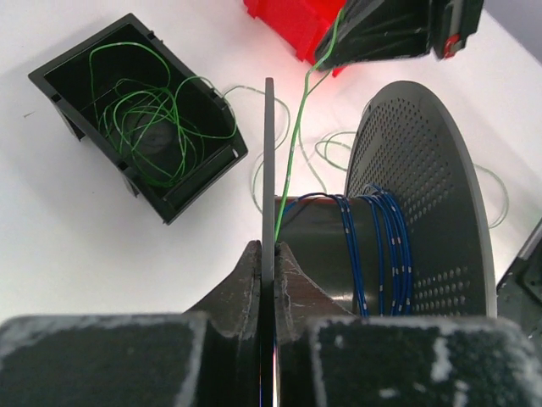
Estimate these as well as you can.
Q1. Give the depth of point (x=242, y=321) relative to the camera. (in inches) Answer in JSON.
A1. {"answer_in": 2.8}

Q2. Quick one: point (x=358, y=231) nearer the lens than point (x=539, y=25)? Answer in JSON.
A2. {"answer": true}

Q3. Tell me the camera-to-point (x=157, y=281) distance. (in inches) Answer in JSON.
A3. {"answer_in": 15.0}

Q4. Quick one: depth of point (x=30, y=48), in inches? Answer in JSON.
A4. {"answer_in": 16.6}

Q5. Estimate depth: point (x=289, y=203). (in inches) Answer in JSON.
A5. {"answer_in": 7.5}

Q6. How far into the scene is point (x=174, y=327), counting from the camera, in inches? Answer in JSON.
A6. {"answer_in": 1.3}

